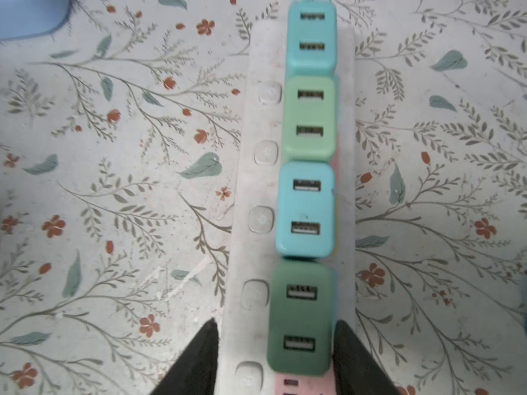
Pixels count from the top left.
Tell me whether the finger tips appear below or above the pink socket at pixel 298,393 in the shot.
Above.
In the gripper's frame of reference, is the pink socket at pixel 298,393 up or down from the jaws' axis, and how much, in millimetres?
Down by 59 millimetres.
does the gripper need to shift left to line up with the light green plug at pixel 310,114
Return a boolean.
False
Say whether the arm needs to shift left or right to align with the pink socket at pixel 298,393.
Right.
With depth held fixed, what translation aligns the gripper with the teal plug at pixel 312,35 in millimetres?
Right by 20 millimetres, up by 105 millimetres.
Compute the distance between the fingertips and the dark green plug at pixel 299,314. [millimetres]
About 13 millimetres.
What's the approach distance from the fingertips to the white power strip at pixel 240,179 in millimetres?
About 82 millimetres.
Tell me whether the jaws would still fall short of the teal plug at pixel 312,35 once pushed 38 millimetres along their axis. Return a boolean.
True
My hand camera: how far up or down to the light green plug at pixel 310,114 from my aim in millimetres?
Up by 72 millimetres.
